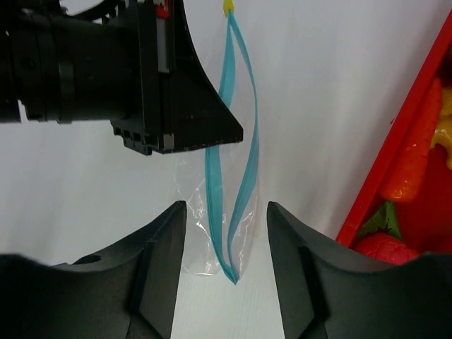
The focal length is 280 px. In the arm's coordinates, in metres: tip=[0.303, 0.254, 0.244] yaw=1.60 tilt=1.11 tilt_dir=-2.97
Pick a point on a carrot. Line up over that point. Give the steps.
Carrot: at (404, 178)
Where the gripper would land: (274, 223)
Error right in the picture ≈ 0.146 m
Error up in the picture ≈ 0.045 m
Picture right, in the arm's axes = (cos(yaw), sin(yaw)) = (cos(1.60), sin(1.60)) = (-0.029, 1.000)
Picture up, in the arm's axes = (-sin(yaw), cos(yaw)) = (-1.000, -0.029)
Move = error right * picture right + error up * picture up = 0.146 * (-0.029, 1.000) + 0.045 * (-1.000, -0.029) = (-0.049, 0.145) m
Goal = tip + move = (0.303, 0.254) + (-0.049, 0.145) = (0.254, 0.399) m
Distance to move = sqrt((-0.049)^2 + 0.145^2) = 0.153 m
Lined up to begin with (within 0.02 m)? 0.153 >= 0.02, so no
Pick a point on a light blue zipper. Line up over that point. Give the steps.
Light blue zipper: at (253, 158)
Where the gripper would land: (274, 223)
Error right in the picture ≈ -0.026 m
Error up in the picture ≈ 0.090 m
Picture right, in the arm's axes = (cos(yaw), sin(yaw)) = (cos(1.60), sin(1.60)) = (-0.029, 1.000)
Picture up, in the arm's axes = (-sin(yaw), cos(yaw)) = (-1.000, -0.029)
Move = error right * picture right + error up * picture up = -0.026 * (-0.029, 1.000) + 0.090 * (-1.000, -0.029) = (-0.089, -0.029) m
Goal = tip + move = (0.303, 0.254) + (-0.089, -0.029) = (0.214, 0.225) m
Distance to move = sqrt((-0.089)^2 + (-0.029)^2) = 0.094 m
Lined up to begin with (within 0.02 m)? 0.094 >= 0.02, so no
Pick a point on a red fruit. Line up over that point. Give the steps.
Red fruit: at (380, 246)
Where the gripper would land: (274, 223)
Error right in the picture ≈ 0.112 m
Error up in the picture ≈ -0.027 m
Picture right, in the arm's axes = (cos(yaw), sin(yaw)) = (cos(1.60), sin(1.60)) = (-0.029, 1.000)
Picture up, in the arm's axes = (-sin(yaw), cos(yaw)) = (-1.000, -0.029)
Move = error right * picture right + error up * picture up = 0.112 * (-0.029, 1.000) + (-0.027) * (-1.000, -0.029) = (0.024, 0.113) m
Goal = tip + move = (0.303, 0.254) + (0.024, 0.113) = (0.327, 0.367) m
Distance to move = sqrt(0.024^2 + 0.113^2) = 0.116 m
Lined up to begin with (within 0.02 m)? 0.116 >= 0.02, so no
